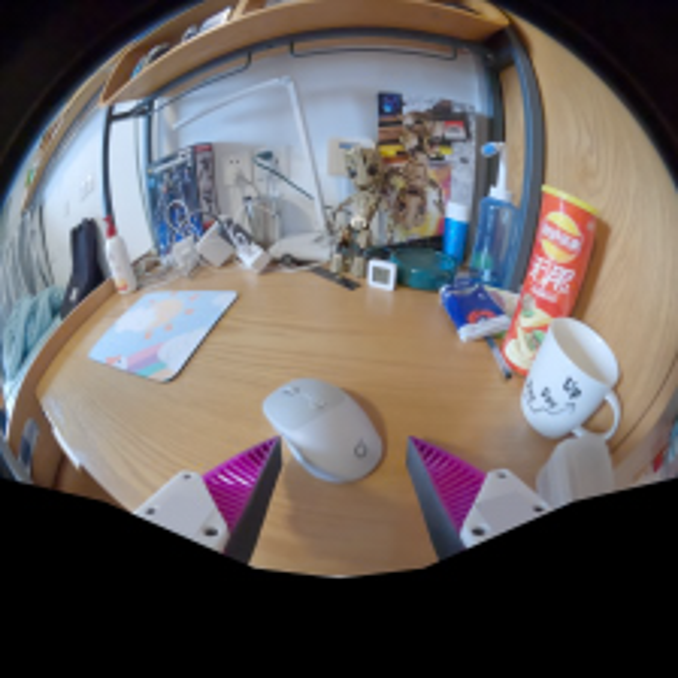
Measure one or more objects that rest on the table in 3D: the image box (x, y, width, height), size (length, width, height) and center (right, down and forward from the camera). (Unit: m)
white computer mouse: [263, 378, 118, 106]; [0.092, 0.062, 0.036]; [-0.012, 0.072, 0.199] m

